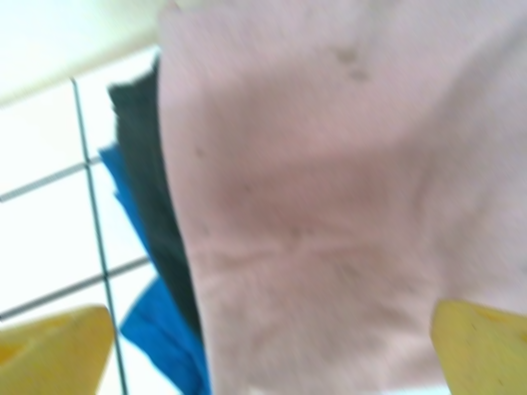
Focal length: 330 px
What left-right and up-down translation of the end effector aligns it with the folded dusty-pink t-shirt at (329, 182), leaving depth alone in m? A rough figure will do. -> Right by 0.03 m and up by 0.01 m
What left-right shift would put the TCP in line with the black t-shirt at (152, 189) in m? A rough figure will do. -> Left by 0.07 m
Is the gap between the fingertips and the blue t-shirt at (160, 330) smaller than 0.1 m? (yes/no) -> No
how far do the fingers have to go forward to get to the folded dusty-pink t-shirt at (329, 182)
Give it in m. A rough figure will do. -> About 0.09 m
